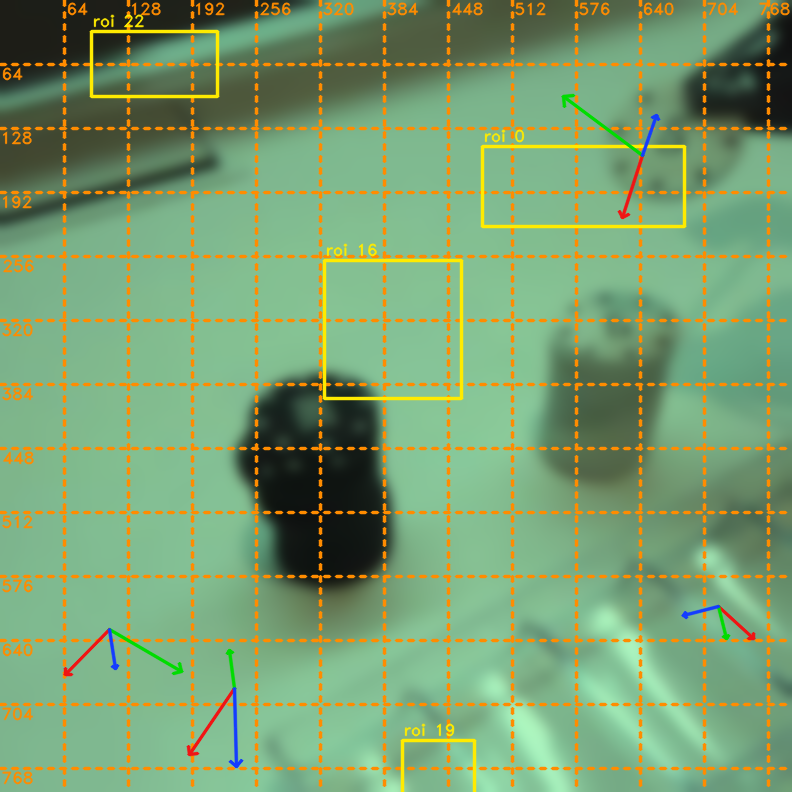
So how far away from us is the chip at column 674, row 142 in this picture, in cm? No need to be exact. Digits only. 28
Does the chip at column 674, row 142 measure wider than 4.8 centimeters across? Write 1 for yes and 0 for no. 0
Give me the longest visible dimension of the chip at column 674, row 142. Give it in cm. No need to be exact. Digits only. 4
